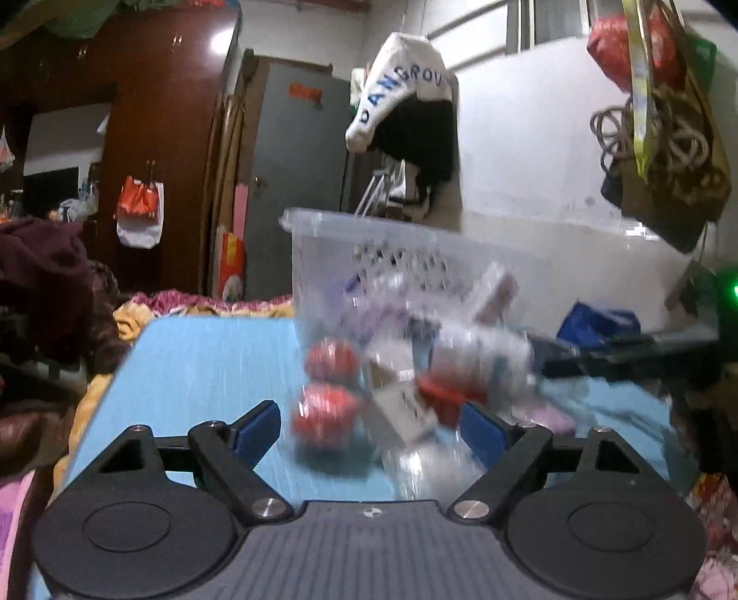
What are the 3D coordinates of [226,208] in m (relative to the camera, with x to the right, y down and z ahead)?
(-1.067, -0.901, 2.310)

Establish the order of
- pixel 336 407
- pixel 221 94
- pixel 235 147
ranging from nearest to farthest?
pixel 336 407, pixel 221 94, pixel 235 147

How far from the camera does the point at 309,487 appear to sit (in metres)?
0.168

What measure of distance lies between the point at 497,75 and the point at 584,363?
1.337m

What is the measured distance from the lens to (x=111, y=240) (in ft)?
5.783

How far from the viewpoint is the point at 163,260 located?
1969 millimetres

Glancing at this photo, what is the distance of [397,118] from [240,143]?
1.687 meters

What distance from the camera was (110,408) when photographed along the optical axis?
0.186 metres

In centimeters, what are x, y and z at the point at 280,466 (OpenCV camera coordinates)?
(-5.0, 7.8, 18.1)

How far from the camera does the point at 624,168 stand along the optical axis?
0.476 meters

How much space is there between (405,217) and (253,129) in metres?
1.543

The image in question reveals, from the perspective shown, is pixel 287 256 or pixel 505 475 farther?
pixel 287 256

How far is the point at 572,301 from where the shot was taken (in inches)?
33.54

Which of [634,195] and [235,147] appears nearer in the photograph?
[634,195]

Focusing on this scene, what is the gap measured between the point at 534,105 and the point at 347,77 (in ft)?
7.140

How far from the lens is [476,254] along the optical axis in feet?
0.961

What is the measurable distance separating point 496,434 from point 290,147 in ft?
8.910

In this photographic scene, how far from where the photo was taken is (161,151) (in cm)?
171.2

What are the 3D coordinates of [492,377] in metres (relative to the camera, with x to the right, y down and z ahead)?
(0.085, 0.034, 0.226)

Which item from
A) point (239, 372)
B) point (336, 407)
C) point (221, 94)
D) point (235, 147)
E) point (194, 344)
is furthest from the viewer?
point (235, 147)

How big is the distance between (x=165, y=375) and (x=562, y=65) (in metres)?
1.297

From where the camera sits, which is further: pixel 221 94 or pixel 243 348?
pixel 221 94

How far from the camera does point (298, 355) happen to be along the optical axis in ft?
1.061
